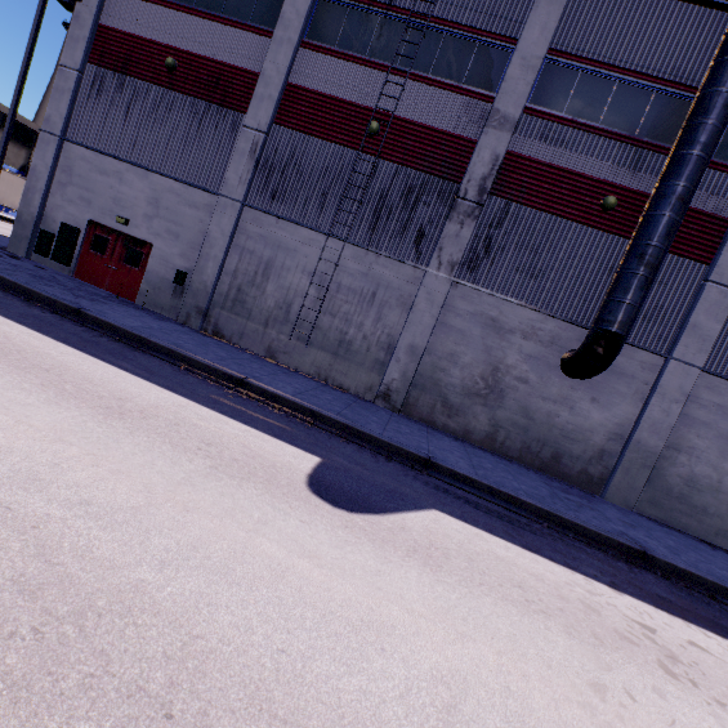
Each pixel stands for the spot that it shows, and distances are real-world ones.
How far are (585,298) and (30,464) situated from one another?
47.6ft

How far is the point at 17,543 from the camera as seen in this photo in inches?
123

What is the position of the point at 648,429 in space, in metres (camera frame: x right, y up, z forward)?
(8.94, -2.09, 13.20)

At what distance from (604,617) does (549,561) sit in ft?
4.31

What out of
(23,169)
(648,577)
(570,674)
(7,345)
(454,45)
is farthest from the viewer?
(23,169)

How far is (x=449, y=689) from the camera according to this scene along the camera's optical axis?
341 cm

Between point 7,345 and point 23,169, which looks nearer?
point 7,345

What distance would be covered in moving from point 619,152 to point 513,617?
14.2 metres

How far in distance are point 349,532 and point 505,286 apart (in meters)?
10.9

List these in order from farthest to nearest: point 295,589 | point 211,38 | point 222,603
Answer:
1. point 211,38
2. point 295,589
3. point 222,603

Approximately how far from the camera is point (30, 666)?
231 cm

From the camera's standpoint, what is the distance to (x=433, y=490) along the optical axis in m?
8.45

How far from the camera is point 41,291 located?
11097mm

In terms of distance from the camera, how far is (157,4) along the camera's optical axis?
50.3 feet

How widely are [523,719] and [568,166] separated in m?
14.7

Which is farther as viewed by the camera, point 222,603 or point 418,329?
point 418,329

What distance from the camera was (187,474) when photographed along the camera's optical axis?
517cm

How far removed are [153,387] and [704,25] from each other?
18470mm

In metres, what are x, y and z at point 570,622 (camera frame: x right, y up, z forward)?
(2.65, -3.34, 5.31)

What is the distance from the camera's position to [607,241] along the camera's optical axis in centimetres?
1343

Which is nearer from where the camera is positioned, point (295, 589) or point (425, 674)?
point (425, 674)

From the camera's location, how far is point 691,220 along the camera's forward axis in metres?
13.1

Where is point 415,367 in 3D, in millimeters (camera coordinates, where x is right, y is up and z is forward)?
(1744, -155, 14155)
